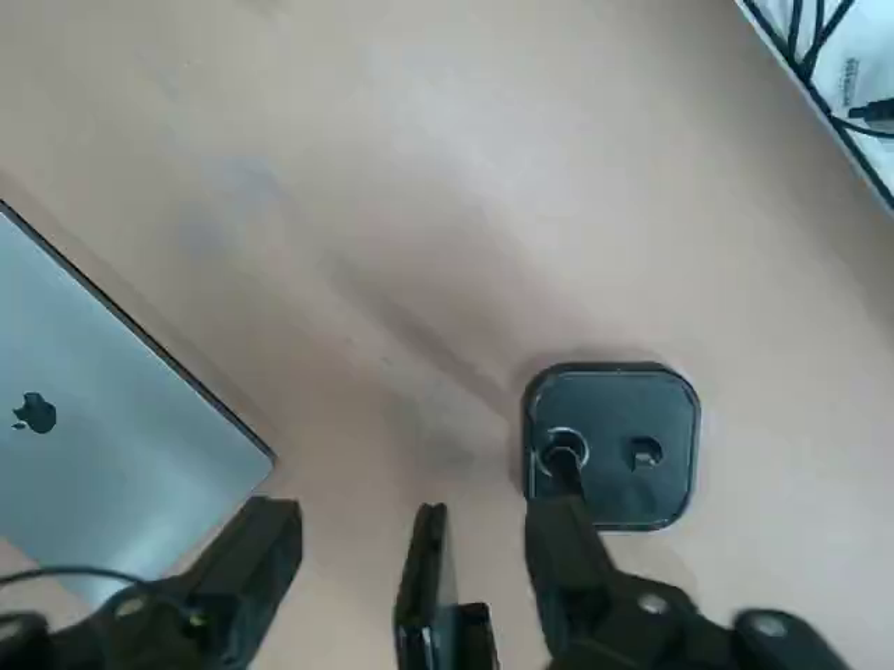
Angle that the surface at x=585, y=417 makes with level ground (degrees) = 3
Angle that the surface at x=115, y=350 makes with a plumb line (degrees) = 89
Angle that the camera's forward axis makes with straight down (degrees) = 13
